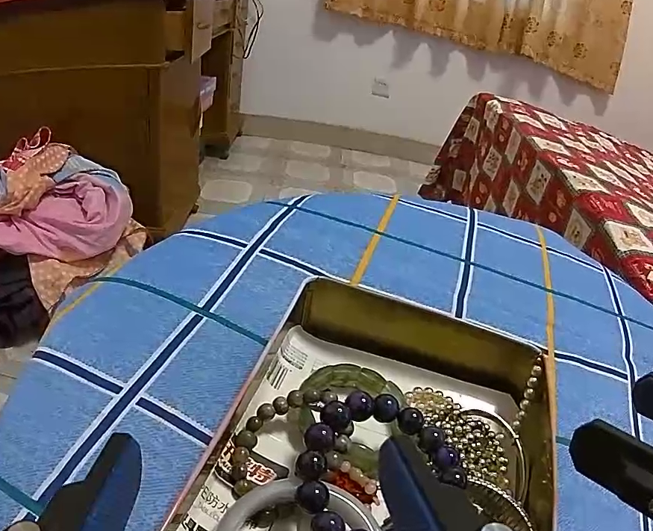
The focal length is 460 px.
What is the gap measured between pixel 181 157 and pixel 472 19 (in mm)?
1499

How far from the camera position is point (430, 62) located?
2.06 metres

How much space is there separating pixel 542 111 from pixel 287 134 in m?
1.36

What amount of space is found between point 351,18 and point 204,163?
0.98 meters

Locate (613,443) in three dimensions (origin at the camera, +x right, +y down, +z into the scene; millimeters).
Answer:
(91, 50, 115)

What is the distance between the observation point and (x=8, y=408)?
0.625 feet

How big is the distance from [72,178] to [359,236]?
3.081ft

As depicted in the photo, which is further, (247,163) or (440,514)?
(247,163)

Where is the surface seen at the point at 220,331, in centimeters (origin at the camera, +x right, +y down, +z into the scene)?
(-6.3, 3.9, 26.7)

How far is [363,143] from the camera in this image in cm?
231.2

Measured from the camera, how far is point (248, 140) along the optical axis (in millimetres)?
2235

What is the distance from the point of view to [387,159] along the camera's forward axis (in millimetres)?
2322

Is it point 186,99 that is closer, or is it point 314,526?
point 314,526

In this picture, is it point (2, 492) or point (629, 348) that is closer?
point (2, 492)

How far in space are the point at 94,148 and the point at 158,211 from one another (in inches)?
10.16

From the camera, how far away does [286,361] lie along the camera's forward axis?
0.26 meters

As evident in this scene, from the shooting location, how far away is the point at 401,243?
1.273ft

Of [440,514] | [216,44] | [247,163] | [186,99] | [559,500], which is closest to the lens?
[440,514]

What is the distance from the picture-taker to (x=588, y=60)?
1.87m

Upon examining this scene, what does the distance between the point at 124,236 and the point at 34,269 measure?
0.867ft

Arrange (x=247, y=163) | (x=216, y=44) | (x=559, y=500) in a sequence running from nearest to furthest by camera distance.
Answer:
(x=559, y=500) < (x=216, y=44) < (x=247, y=163)

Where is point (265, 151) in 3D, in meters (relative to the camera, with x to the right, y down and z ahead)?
(-0.279, -0.545, 2.140)

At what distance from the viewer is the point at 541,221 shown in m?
0.84
